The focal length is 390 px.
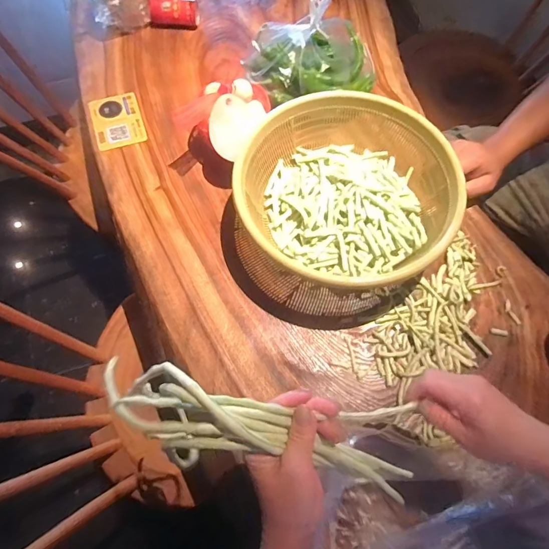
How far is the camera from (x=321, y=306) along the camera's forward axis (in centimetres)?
61.0

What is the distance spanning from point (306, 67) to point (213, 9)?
35.2 centimetres

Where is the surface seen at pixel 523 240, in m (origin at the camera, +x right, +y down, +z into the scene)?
(0.505, -0.069, 0.800)

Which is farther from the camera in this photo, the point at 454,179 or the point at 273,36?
the point at 273,36

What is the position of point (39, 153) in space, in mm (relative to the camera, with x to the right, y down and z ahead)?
(-564, -291, 946)

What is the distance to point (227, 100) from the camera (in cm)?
62.3

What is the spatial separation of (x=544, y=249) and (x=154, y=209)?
745 mm

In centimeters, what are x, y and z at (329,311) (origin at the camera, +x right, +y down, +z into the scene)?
(8.5, 5.8, 60.7)

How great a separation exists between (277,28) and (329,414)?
2.089 feet

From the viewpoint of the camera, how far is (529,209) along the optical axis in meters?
0.796

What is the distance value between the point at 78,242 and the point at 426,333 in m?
1.339

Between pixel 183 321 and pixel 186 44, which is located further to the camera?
pixel 186 44

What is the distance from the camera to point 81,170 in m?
1.036

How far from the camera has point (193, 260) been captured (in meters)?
0.635

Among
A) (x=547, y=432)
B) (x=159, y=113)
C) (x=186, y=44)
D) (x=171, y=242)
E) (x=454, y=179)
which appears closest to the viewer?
(x=547, y=432)

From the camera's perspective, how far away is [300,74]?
0.682 metres

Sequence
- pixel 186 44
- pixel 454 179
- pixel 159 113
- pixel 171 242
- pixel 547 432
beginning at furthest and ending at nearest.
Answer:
pixel 186 44 → pixel 159 113 → pixel 171 242 → pixel 454 179 → pixel 547 432

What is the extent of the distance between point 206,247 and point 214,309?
10.6 cm

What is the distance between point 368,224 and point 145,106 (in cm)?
49.5

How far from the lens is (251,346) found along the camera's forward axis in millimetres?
588

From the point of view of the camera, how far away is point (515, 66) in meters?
1.175

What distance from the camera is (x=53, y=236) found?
145.1 centimetres

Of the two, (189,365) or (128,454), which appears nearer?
(189,365)
